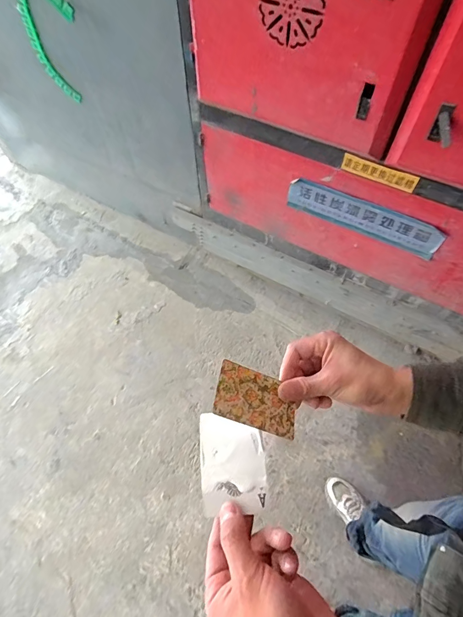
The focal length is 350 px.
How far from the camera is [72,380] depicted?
1410 millimetres

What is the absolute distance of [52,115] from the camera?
1410mm

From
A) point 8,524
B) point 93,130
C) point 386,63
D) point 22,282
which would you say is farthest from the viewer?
point 22,282

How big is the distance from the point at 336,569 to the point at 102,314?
1.29 m

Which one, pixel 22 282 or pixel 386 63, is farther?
pixel 22 282

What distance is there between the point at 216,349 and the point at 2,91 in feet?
4.51

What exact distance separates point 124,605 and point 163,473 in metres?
0.38

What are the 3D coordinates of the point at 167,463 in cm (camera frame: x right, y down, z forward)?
(-24.0, 57.7, 131.4)

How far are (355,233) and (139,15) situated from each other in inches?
34.08

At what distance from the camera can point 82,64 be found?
3.829 ft

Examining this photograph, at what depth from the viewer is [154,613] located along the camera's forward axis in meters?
1.08

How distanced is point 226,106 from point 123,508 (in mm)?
1325

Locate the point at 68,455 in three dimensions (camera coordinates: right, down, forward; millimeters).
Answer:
(-594, 539, 1293)

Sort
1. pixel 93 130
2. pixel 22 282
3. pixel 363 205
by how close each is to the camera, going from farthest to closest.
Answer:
pixel 22 282 → pixel 93 130 → pixel 363 205

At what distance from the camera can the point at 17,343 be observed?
1.48 meters

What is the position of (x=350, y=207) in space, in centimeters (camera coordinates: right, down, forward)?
(36.0, -30.4, 106.7)

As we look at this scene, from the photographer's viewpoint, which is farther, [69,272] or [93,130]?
[69,272]

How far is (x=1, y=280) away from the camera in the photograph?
1644 mm

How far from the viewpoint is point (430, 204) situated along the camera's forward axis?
3.043 feet

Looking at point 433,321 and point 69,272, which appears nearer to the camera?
point 433,321

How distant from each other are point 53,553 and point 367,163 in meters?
1.52

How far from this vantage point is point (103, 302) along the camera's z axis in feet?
5.24

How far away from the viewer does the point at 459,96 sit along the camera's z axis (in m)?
0.70
